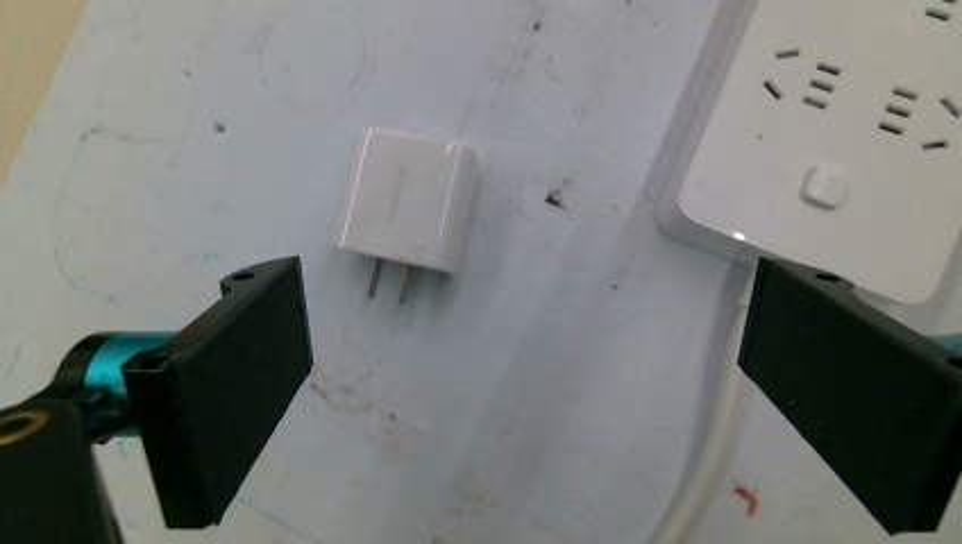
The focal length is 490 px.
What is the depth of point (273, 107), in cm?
22.4
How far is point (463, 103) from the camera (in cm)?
21.3
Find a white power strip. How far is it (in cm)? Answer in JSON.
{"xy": [840, 137], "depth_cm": 16.5}
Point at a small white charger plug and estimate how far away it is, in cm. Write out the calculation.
Position in the image: (407, 202)
Opposite edges: (345, 204), (467, 230)
Size in pixels = √((467 - 345)² + (230 - 204)²) = 125 px
Physical size ≈ 4.7 cm
Distance from the camera = focal length × physical size / size in pixels = 490 × 4.7 / 125 = 18.4 cm
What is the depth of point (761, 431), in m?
0.19
